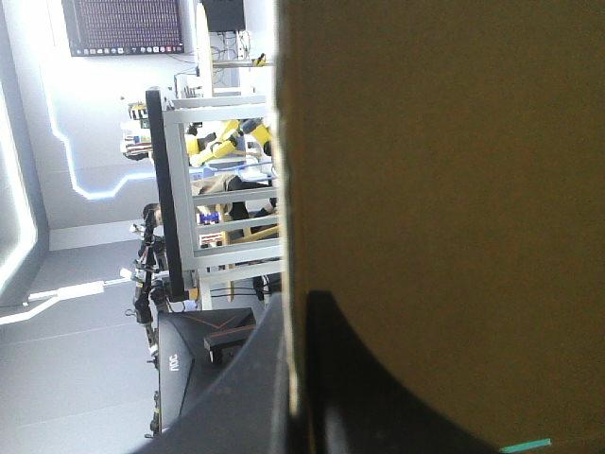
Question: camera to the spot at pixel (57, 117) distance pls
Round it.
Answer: 173 inches

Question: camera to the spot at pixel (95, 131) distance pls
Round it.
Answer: 178 inches

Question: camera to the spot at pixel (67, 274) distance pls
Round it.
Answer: 166 inches

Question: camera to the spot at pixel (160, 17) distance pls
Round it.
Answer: 177 inches

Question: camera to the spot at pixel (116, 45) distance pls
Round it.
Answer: 175 inches

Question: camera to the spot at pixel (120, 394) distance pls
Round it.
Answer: 118 inches

